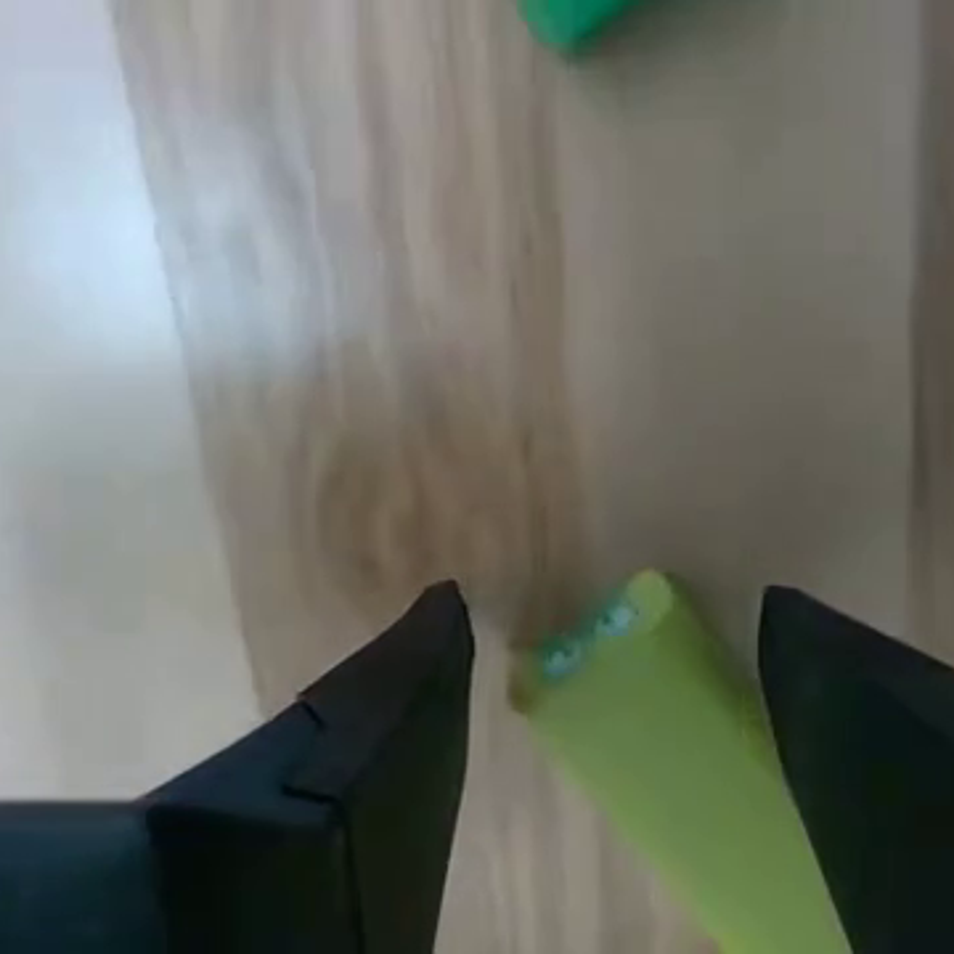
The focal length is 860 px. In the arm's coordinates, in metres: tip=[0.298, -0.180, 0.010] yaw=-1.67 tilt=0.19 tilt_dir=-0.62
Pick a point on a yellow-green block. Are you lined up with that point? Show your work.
Yellow-green block: at (661, 743)
Where the gripper would land: (615, 635)
Gap right in the image ≈ 0.006 m
Gap up in the image ≈ -0.014 m
Image right, in the arm's axes = (cos(yaw), sin(yaw)) = (cos(-1.67), sin(-1.67)) = (-0.099, -0.995)
Image up, in the arm's axes = (-sin(yaw), cos(yaw)) = (0.995, -0.099)
Move = gap right * image right + gap up * image up = 0.006 * (-0.099, -0.995) + (-0.014) * (0.995, -0.099) = (-0.015, -0.005) m
New position = tip + move = (0.298, -0.180) + (-0.015, -0.005) = (0.283, -0.185) m
Length of the move = sqrt((-0.015)^2 + (-0.005)^2) = 0.016 m
Lined up (within 0.02 m)? 0.016 < 0.02, so yes
